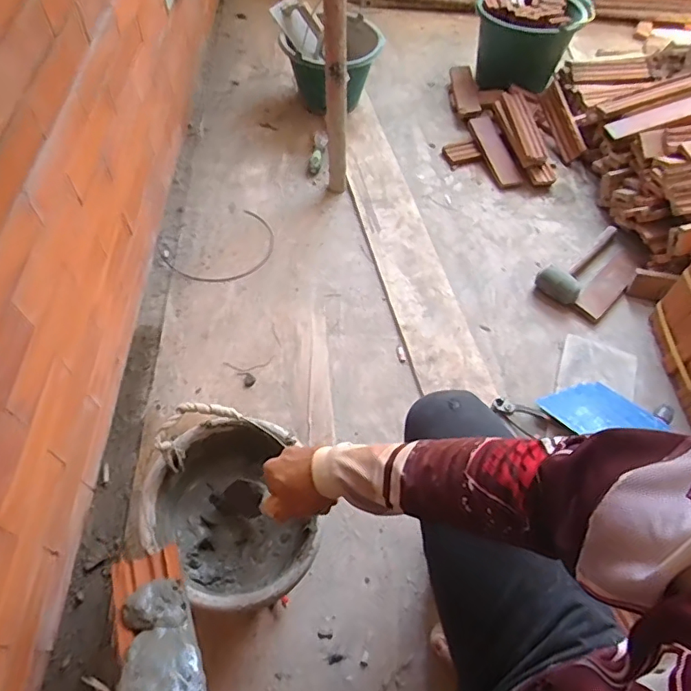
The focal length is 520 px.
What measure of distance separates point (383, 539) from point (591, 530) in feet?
1.720

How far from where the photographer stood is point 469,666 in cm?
56.1

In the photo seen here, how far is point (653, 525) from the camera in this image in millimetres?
327

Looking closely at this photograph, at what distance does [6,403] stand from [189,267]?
22.31 inches

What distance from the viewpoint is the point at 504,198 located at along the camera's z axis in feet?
4.334

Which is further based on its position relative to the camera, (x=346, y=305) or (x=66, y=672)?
(x=346, y=305)

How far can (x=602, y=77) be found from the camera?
1.537 meters

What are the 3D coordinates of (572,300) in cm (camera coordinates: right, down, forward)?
(49.9, -9.9, 113.0)

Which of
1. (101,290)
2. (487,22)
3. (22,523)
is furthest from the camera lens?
(487,22)

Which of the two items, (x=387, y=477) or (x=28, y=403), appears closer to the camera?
(x=387, y=477)

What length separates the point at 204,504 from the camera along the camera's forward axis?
2.560 feet

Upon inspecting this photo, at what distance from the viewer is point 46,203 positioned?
69.7cm

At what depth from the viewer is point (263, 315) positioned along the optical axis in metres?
1.078

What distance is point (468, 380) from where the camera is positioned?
3.337 feet

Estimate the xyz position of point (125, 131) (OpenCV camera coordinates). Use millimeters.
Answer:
(-414, -402, 967)

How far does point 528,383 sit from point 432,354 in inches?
7.81

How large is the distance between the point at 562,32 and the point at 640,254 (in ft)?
2.060

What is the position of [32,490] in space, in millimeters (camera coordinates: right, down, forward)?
(-409, 189, 677)

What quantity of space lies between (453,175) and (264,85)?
614 mm

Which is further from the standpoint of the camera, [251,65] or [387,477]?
[251,65]

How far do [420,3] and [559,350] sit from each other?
1382 millimetres

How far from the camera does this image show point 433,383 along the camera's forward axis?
100.4 centimetres

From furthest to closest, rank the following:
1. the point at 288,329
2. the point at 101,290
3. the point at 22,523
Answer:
the point at 288,329
the point at 101,290
the point at 22,523
